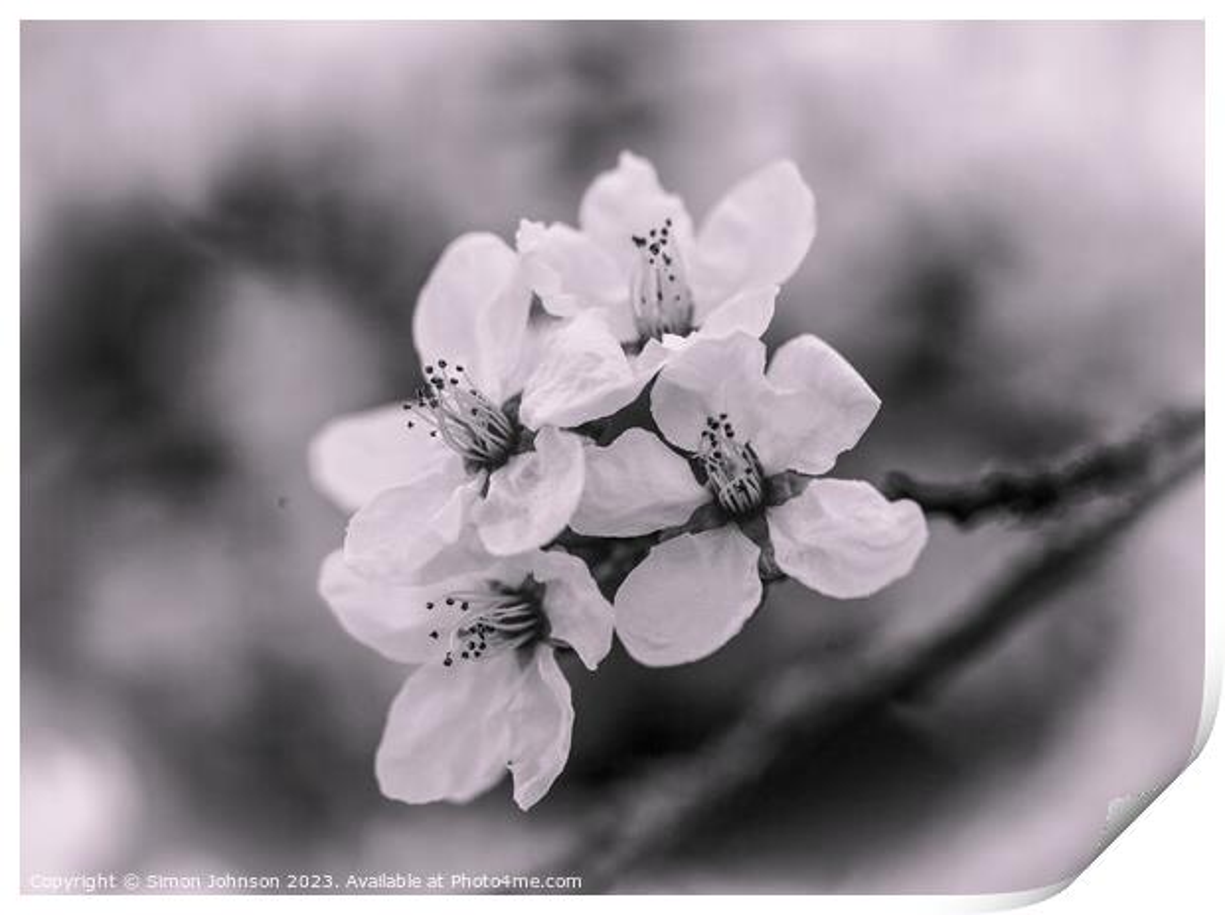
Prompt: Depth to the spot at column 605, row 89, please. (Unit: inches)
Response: Roughly 7.5 in.

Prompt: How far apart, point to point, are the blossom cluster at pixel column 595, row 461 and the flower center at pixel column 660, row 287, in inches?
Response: About 0.8 in, straight-line.

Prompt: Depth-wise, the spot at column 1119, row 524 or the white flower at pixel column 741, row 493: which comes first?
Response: The white flower at pixel column 741, row 493.

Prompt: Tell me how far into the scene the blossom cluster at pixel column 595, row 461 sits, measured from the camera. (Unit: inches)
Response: That's 6.2 in.

